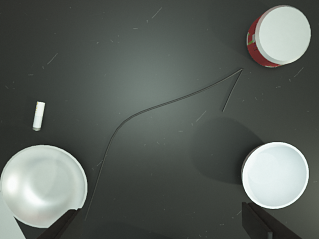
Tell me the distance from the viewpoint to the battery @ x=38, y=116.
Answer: 31.6 centimeters
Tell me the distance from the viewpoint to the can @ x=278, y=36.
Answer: 30.0 centimeters
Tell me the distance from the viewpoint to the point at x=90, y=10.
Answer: 31.8 centimeters
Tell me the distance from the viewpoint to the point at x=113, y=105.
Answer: 33.0 centimeters
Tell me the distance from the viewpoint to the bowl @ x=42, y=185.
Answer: 33.0 centimeters
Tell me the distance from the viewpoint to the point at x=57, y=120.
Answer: 32.8 centimeters
